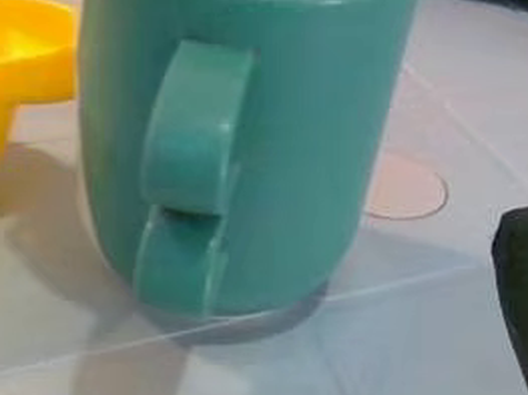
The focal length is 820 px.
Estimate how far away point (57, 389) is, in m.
0.19
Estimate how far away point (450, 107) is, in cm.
33.7
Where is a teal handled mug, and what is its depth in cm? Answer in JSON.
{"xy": [247, 23], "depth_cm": 15.3}
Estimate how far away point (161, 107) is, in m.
0.15
